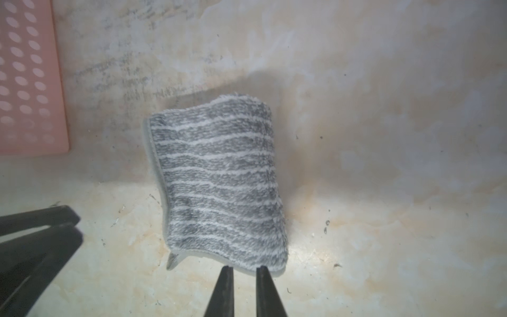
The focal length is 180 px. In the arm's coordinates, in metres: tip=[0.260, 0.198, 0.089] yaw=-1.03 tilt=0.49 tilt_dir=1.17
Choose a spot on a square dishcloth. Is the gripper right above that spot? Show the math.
Square dishcloth: pixel (210, 148)
Spot straight below the gripper: (266, 235)
Error right in the image ≈ -0.044 m
Error up in the image ≈ 0.059 m
Image right, in the arm's axes = (cos(yaw), sin(yaw)) = (cos(-1.03), sin(-1.03)) = (0.515, -0.857)
Image up, in the arm's axes = (-sin(yaw), cos(yaw)) = (0.857, 0.515)
Move = error right * image right + error up * image up = -0.044 * (0.515, -0.857) + 0.059 * (0.857, 0.515) = (0.028, 0.068) m
New position = tip + move = (0.260, 0.198) + (0.028, 0.068) = (0.288, 0.266) m
Length of the move = sqrt(0.028^2 + 0.068^2) = 0.074 m
Lined up (within 0.02 m)? 0.074 >= 0.02, so no
